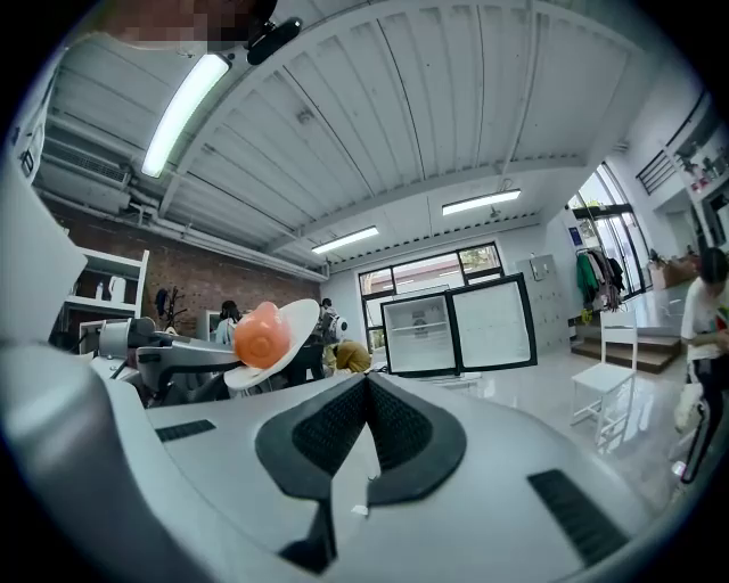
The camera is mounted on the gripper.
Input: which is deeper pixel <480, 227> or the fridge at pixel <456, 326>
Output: pixel <480, 227>
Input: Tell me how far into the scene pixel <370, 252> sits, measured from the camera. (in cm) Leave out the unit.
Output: 411
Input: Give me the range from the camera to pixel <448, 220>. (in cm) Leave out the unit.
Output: 303
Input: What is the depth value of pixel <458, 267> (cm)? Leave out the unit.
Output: 360
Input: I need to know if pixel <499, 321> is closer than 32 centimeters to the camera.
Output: Nope.
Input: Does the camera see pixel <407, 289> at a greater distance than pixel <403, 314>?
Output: Yep.
